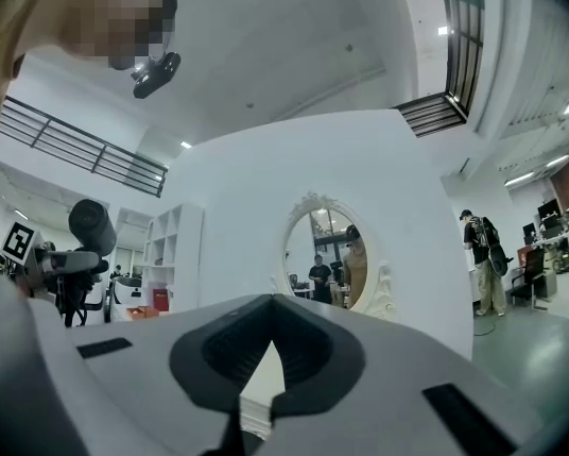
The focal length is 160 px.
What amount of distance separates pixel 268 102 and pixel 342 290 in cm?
502.4

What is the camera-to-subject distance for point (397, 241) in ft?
2.18

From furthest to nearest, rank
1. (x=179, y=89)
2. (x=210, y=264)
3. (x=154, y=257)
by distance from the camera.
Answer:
(x=179, y=89)
(x=154, y=257)
(x=210, y=264)

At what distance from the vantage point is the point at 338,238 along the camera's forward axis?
2.748 feet

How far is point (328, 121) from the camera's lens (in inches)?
40.20

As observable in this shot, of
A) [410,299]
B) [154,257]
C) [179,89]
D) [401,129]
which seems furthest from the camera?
[179,89]

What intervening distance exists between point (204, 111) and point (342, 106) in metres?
4.03

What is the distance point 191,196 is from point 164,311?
57.41 inches

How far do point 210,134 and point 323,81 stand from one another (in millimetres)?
3819

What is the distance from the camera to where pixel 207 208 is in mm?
1577

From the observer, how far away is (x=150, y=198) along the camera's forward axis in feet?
9.82

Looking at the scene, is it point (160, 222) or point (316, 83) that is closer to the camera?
point (160, 222)

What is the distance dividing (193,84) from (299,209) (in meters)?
4.96

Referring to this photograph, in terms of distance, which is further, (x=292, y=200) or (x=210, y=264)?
(x=210, y=264)

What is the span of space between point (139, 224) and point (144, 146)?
116.54 inches

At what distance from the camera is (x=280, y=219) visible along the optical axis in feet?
3.41

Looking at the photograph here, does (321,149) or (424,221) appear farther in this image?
(321,149)

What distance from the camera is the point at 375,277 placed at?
25.96 inches

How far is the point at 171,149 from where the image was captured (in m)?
4.49

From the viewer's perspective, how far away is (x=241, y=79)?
10.275 ft

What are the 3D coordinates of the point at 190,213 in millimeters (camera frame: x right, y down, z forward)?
(-961, -143, 1485)

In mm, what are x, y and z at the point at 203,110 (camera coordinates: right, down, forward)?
(-2403, -3501, 3722)

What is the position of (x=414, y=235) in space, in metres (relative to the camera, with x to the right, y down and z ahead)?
(0.595, 0.043, 0.631)
